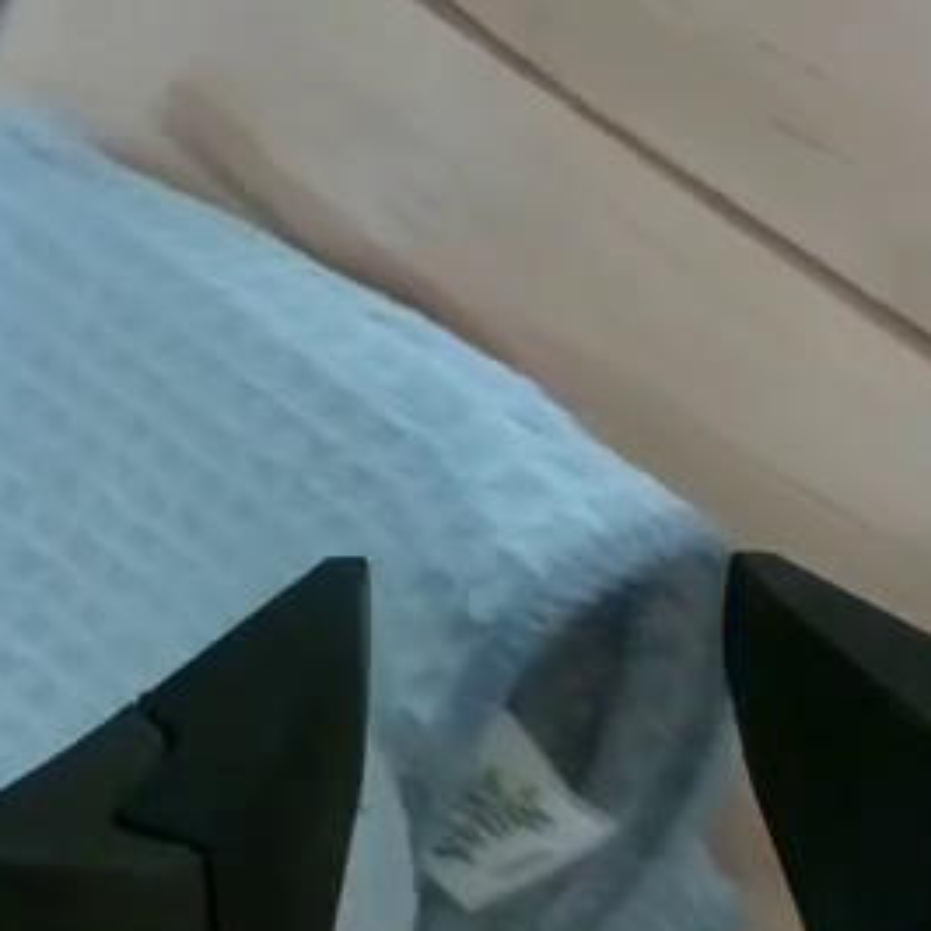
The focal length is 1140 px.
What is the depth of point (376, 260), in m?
0.173
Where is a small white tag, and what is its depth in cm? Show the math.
Position in the image: (526, 827)
Opposite edges: (441, 886), (557, 774)
Apparent span = sqrt((557 - 441)^2 + (886 - 774)^2) = 161 px
Real span ≈ 1.9 cm
Depth = focal length * real span / apparent span = 1140 * 1.9 / 161 = 13.5 cm
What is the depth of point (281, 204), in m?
0.184
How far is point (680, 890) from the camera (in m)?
0.131
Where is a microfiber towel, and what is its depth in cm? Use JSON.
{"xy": [113, 414], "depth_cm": 16.0}
